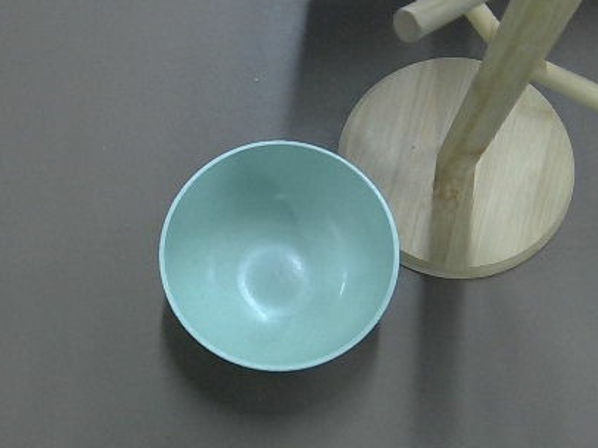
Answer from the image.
The spot at pixel column 227, row 280 sits 0.420 m from the camera.
A string stretched from the spot at pixel column 168, row 95 to the spot at pixel column 282, row 158 would measure 0.118 m.
The picture puts the spot at pixel column 136, row 333 at a depth of 0.424 m.
Looking through the camera, the spot at pixel column 282, row 158 is about 0.411 m away.
The spot at pixel column 342, row 429 is at a depth of 0.406 m.
Seen from the camera, the spot at pixel column 168, row 95 lies at a depth of 0.479 m.
Seen from the camera, the spot at pixel column 588, row 131 lies at a depth of 0.471 m.
